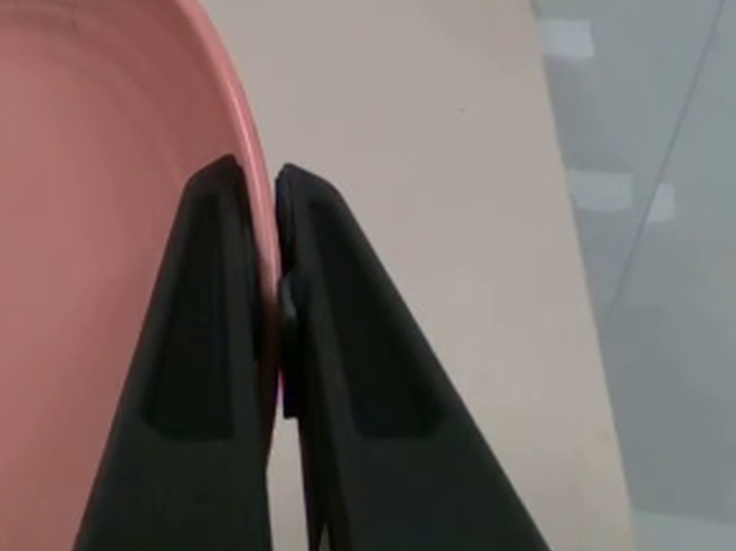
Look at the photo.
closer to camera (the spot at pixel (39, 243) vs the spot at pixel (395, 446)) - the spot at pixel (395, 446)
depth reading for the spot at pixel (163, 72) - 13.6 cm
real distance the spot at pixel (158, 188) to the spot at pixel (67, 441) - 4.7 cm
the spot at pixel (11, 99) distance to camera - 15.1 cm
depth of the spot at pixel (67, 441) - 13.9 cm
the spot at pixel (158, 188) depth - 13.7 cm
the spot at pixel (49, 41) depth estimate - 14.8 cm
